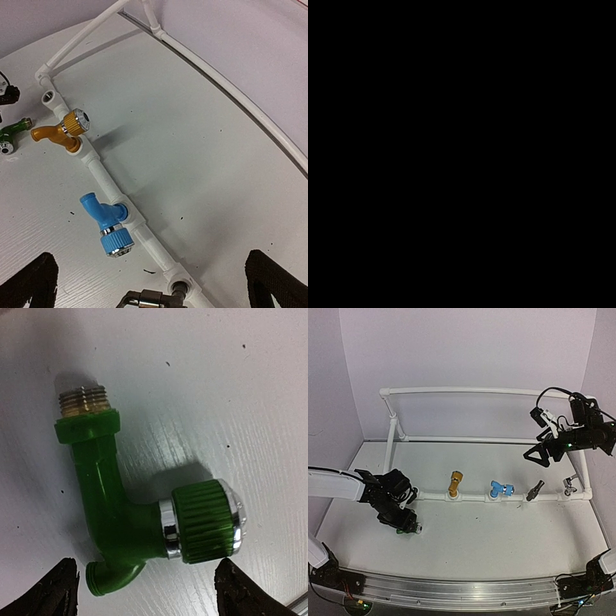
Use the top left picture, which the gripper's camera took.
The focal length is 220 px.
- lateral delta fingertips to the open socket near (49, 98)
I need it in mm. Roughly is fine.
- Left by 226 mm.
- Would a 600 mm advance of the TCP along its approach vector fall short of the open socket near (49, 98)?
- No.
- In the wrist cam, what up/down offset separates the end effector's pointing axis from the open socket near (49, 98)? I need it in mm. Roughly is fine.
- Up by 2 mm.
